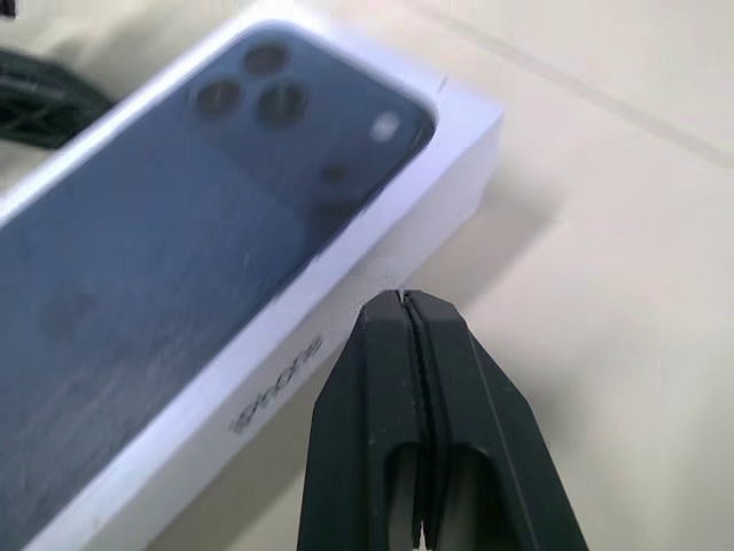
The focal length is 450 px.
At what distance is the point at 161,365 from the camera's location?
102 mm

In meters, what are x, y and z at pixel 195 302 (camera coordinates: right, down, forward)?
(-0.039, 0.006, 0.107)

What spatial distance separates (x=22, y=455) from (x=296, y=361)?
62 mm

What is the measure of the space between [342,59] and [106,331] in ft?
0.33

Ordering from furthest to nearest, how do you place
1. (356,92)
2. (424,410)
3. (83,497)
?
(356,92) → (83,497) → (424,410)

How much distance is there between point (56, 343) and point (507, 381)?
10.3 centimetres

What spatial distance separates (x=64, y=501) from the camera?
3.61 inches

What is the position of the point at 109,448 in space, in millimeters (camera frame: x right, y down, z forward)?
(-54, 37, 96)

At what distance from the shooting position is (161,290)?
0.360 ft

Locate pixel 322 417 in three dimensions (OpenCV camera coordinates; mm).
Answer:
(-5, 20, 64)

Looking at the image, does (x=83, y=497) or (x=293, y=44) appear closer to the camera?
(x=83, y=497)

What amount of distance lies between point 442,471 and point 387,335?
22 mm

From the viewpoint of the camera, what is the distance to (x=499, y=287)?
0.471 ft

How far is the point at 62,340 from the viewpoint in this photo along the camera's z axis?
0.11m

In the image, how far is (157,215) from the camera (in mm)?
119

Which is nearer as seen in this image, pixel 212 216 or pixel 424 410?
pixel 424 410

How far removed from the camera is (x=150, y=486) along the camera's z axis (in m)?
0.10

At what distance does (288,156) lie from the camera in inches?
4.78

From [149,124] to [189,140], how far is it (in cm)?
1.6

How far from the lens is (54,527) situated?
0.09 meters

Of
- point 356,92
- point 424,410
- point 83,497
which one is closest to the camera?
point 424,410

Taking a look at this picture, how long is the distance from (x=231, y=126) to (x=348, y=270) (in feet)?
0.19
